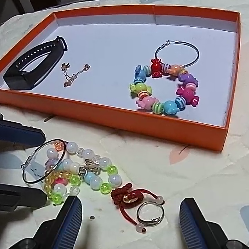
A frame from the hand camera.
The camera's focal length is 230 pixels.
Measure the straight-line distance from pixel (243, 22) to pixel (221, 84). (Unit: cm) 14.3
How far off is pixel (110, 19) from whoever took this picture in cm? 32.0
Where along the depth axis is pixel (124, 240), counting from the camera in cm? 13.0
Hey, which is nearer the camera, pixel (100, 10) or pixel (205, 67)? pixel (205, 67)
